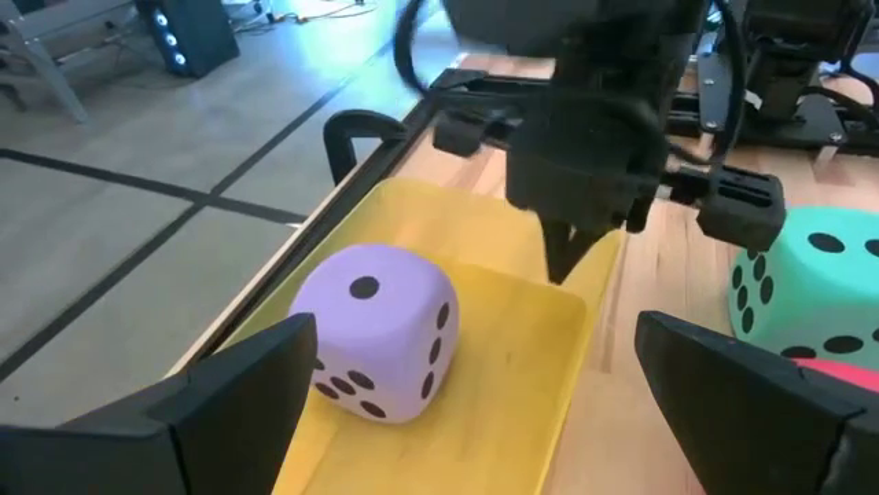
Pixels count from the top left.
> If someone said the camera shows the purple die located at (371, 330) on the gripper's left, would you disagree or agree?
agree
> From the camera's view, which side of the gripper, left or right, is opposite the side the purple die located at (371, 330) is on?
right
